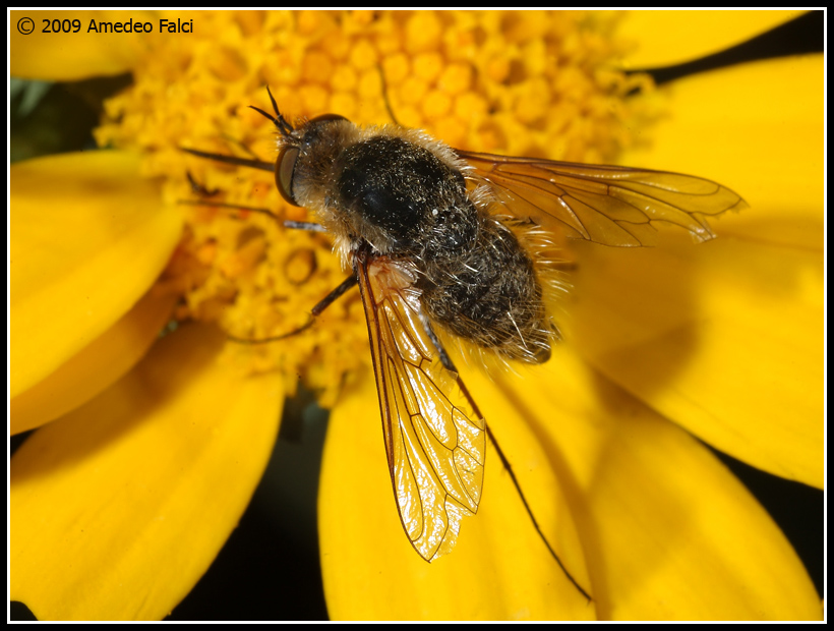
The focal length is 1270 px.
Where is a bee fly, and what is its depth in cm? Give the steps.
Location: (458, 276)
Endpoints: (413, 545), (478, 154)
Apparent size = √((478 - 413)² + (545 - 154)²) = 396 px
True size ≈ 1.0 cm
Depth = focal length × true size / apparent size = 1270 × 1.0 / 396 = 3.2 cm
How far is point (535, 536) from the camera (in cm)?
3.6
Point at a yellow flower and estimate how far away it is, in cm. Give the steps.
Location: (260, 280)
Endpoints: (16, 317), (816, 335)
Apparent size = √((816 - 16)² + (335 - 317)²) = 800 px
True size ≈ 2.3 cm
Depth = focal length × true size / apparent size = 1270 × 2.3 / 800 = 3.7 cm
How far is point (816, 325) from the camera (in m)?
0.038
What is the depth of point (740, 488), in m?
0.038
